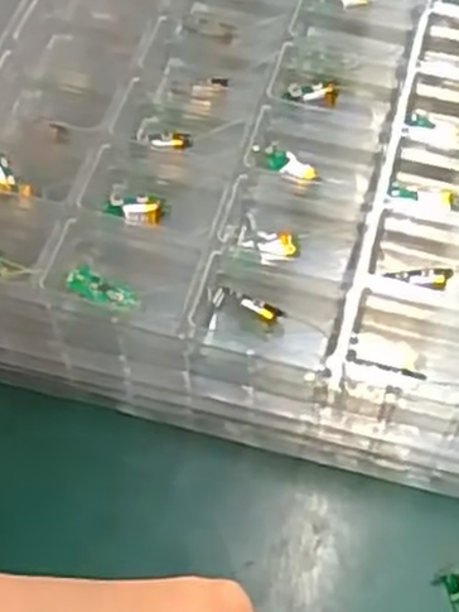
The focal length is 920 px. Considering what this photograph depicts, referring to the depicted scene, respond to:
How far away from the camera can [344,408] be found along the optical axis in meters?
0.341

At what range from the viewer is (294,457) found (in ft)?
1.227

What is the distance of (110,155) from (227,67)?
81 mm

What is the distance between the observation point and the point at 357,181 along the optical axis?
397 millimetres

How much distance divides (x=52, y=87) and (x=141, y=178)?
0.230ft

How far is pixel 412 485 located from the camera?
36.9 centimetres

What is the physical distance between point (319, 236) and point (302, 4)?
4.91 inches

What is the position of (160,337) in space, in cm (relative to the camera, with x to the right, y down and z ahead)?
(-2.5, 1.2, 34.6)

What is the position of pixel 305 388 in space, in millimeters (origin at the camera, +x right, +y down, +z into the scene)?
(29, 31, 343)

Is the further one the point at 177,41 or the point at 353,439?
the point at 177,41

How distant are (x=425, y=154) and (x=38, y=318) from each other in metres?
0.174

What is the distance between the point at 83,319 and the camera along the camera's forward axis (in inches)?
13.69

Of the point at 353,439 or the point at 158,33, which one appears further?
the point at 158,33

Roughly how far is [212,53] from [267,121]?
5.5 centimetres

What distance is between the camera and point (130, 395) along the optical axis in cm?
36.6

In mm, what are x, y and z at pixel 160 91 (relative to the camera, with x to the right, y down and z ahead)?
(-30, -94, 406)

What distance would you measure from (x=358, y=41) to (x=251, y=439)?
0.196 meters

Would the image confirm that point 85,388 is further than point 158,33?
No

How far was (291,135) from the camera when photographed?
39.6 cm

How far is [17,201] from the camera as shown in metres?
0.387

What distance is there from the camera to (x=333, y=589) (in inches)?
13.59
